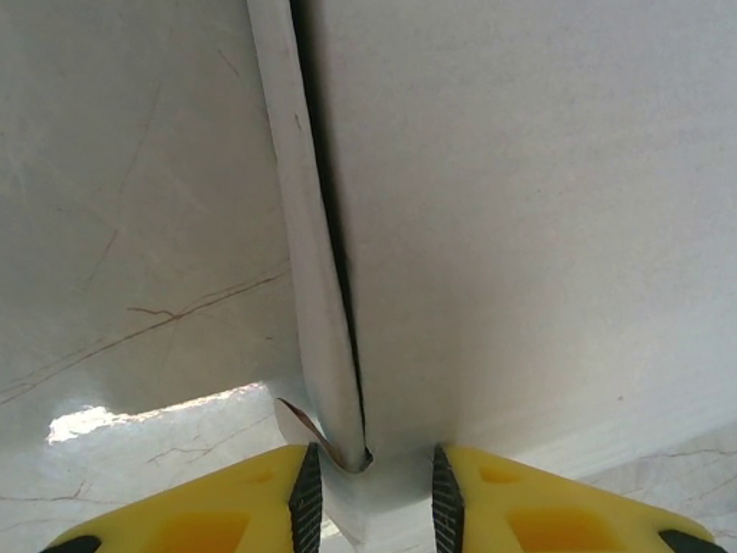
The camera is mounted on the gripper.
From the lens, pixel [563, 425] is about 13 centimetres away.
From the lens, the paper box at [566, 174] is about 11 centimetres away.
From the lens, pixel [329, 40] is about 9 centimetres away.
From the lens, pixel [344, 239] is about 10 centimetres away.
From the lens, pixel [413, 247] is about 10 centimetres away.
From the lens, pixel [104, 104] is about 8 centimetres away.
